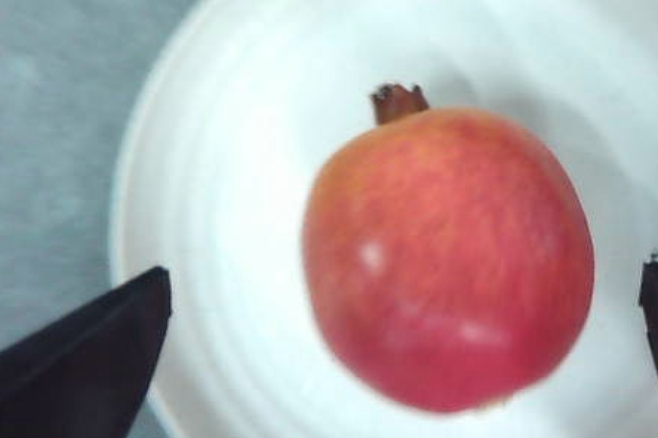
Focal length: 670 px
Operator: Measure the straight-line distance from the white plate located at <507, 2> to the pomegranate located at <448, 243>.
1. 10.2 cm 2. 14.9 cm
Robot: 1
Operator: Can you tell how far the pomegranate is from the camera?
1. 28.4 cm 2. 14.5 cm 3. 3.8 cm 4. 7.4 cm
Robot: 2
Operator: Teleop here, how wide is the pomegranate so I can set the jaws?
1. 1.6 cm 2. 4.4 cm 3. 2.7 cm 4. 7.1 cm
Robot: 4
Operator: What depth would a depth sensor at the camera report for the white plate?
1. 21.9 cm 2. 10.7 cm 3. 5.2 cm
Robot: 1
